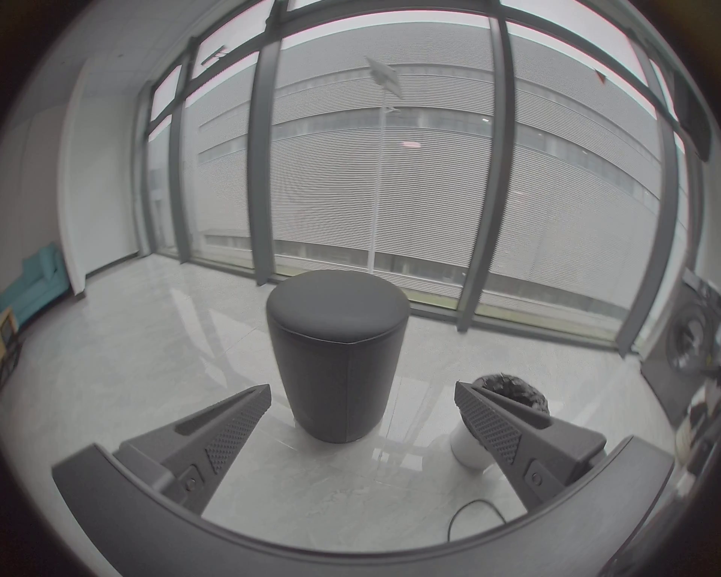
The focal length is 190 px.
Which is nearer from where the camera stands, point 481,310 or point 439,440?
point 439,440

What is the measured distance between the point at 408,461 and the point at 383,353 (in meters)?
0.429

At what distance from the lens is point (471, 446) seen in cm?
38.4

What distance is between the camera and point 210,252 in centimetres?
148.1

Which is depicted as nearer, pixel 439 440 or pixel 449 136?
pixel 439 440

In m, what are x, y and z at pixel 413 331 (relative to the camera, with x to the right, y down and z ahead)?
(0.283, 0.227, 1.000)

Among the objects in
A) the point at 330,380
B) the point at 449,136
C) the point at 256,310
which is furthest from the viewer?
the point at 256,310

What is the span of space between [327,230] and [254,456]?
1.124 m

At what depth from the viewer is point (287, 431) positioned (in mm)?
522

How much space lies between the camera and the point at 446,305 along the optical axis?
3.723 feet

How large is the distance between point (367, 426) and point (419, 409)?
0.244 m

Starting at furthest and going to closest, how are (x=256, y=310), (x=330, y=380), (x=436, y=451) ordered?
1. (x=256, y=310)
2. (x=436, y=451)
3. (x=330, y=380)

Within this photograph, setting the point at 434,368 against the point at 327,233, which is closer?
the point at 434,368

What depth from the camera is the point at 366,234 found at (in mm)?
1089

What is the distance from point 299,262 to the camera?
130.5cm

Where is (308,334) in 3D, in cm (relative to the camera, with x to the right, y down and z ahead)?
(-7.9, 7.0, 29.5)

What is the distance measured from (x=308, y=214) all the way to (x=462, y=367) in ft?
3.863

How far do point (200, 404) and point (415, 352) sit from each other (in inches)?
35.92

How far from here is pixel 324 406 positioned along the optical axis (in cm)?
37.3

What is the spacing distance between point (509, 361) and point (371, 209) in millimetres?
1083

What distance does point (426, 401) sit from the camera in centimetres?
65.4

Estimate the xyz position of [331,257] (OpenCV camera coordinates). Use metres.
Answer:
(-0.178, -0.203, 1.225)

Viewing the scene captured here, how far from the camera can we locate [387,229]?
1.048 metres
